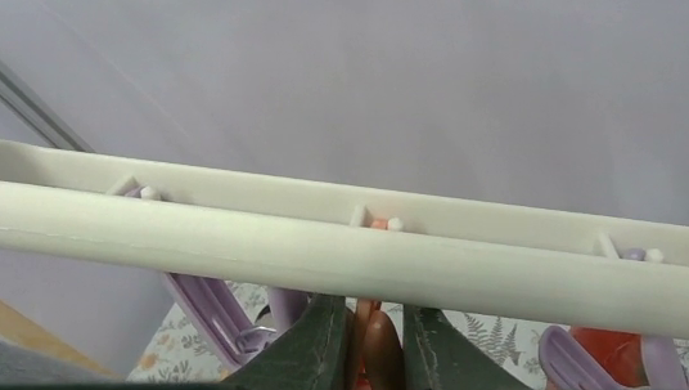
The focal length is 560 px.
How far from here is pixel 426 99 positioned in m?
0.533

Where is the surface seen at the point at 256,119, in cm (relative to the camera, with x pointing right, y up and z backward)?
(-9.9, 8.5, -64.4)

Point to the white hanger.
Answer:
[345,236]

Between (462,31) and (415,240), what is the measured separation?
39.7 centimetres

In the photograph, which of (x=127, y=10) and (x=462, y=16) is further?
(x=127, y=10)

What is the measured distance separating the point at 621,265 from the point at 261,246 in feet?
0.222

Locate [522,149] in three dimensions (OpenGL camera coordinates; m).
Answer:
(0.174, 0.044, -0.534)

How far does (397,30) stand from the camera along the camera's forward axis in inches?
19.14

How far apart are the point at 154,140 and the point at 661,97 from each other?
1.966 feet

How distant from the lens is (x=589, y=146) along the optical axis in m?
0.501

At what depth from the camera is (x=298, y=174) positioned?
2.280 ft

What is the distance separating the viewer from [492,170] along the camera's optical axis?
0.568m

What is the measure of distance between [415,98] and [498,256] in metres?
0.448

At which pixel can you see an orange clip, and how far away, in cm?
(377, 358), 11.0 cm

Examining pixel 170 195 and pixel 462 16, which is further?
pixel 462 16

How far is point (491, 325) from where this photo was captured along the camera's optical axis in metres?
0.589

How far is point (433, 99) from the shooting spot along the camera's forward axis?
52.9cm

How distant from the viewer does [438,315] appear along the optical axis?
0.365 ft

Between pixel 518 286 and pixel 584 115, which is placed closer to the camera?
pixel 518 286
